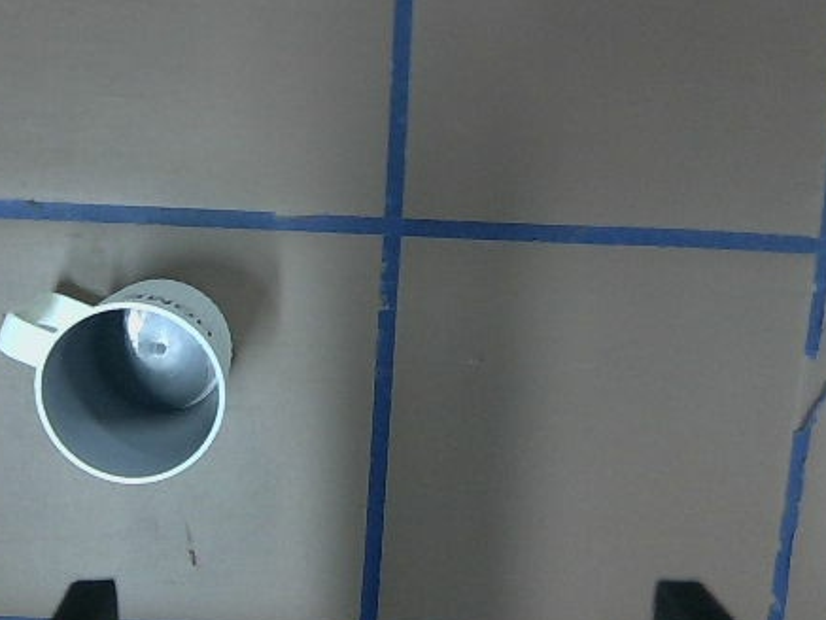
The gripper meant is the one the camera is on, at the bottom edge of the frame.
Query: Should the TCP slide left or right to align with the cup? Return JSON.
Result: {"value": "left"}
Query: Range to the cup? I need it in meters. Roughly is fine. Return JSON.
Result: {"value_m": 0.48}
